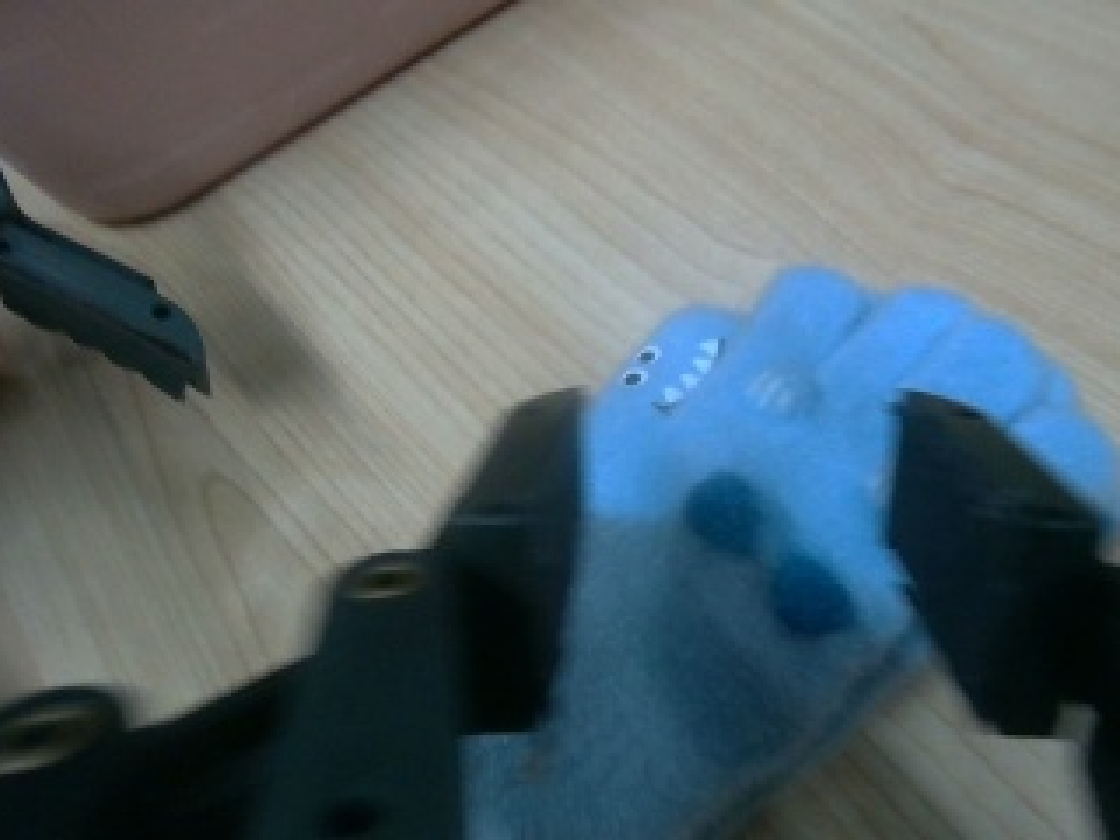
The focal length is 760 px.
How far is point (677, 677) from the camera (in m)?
0.110
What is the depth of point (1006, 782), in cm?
12.5
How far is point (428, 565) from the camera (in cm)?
7.1
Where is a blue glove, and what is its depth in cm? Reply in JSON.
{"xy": [743, 631], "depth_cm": 11.4}
